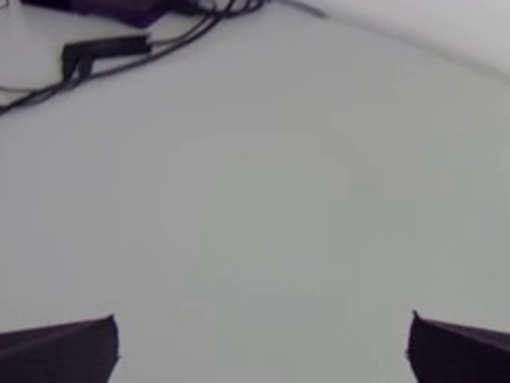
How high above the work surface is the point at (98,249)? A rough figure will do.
0 inches.

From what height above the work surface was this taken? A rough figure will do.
12 inches.

